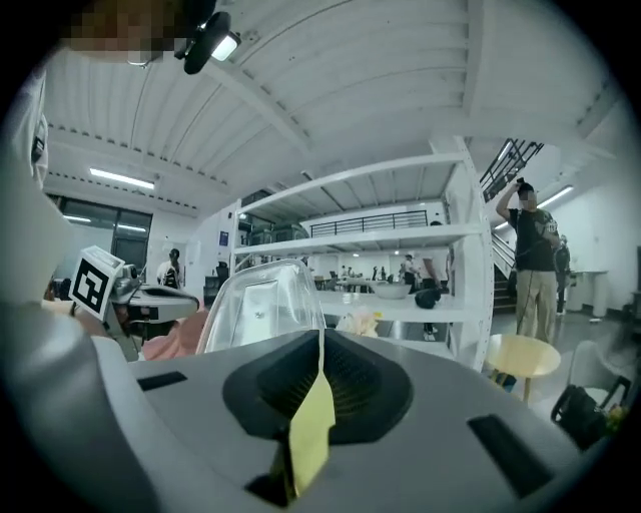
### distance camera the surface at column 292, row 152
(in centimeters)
192.1

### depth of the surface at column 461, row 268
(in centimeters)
91.0

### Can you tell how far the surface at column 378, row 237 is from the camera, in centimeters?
79.4

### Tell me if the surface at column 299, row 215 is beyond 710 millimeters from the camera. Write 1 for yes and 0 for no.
1

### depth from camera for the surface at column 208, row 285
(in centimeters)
359.4

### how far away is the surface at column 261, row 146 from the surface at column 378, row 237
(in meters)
2.061

